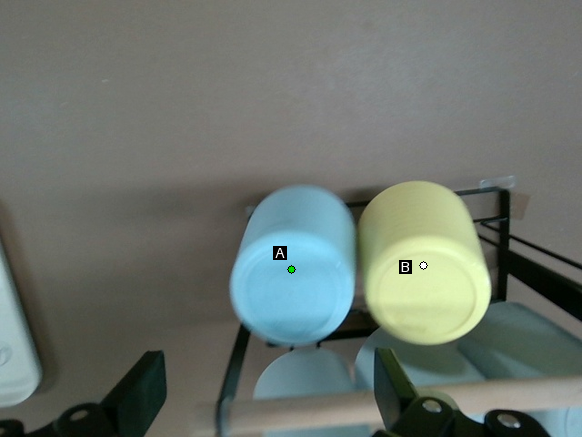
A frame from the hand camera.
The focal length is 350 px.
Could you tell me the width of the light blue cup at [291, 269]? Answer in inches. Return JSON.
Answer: {"value_in": 2.3}
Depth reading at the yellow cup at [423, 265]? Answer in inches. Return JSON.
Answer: {"value_in": 6.2}
